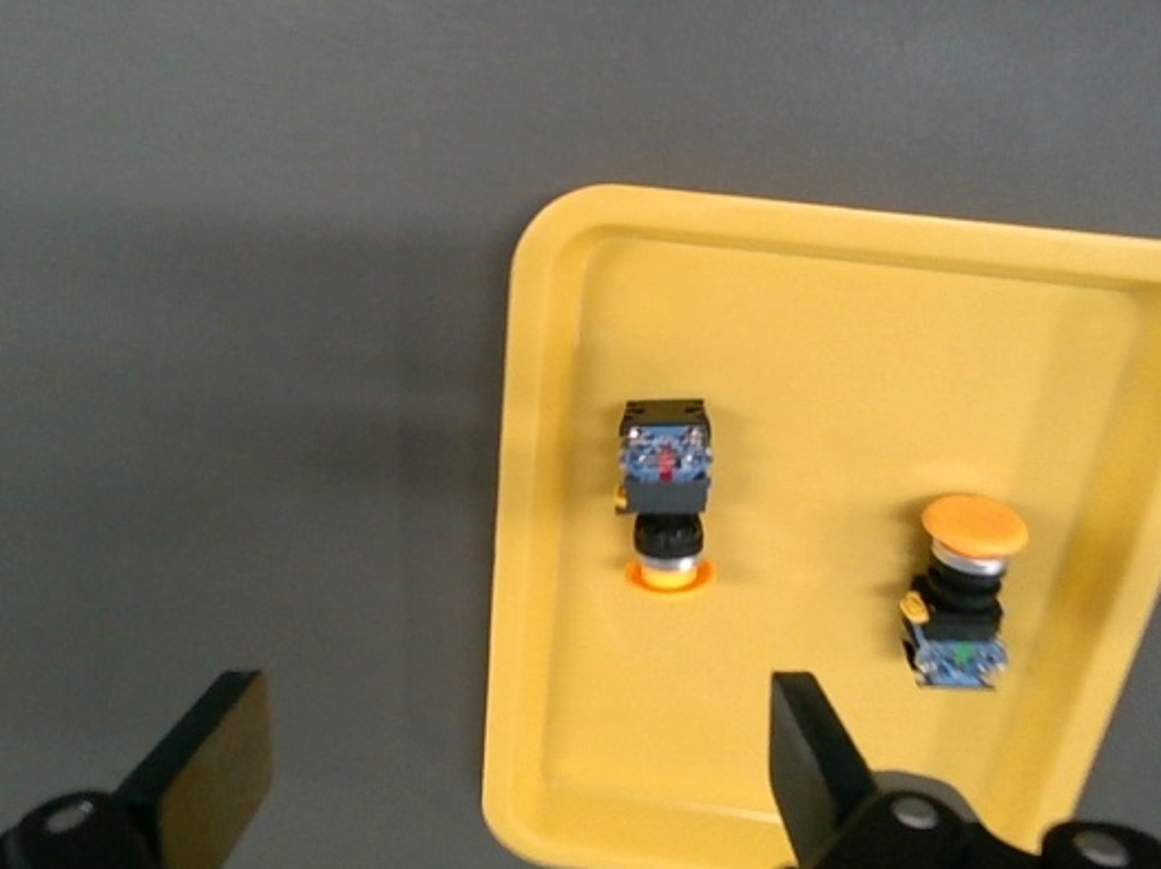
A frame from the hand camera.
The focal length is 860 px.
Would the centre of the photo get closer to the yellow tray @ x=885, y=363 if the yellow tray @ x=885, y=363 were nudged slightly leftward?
yes
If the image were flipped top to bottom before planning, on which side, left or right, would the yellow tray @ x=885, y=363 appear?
right
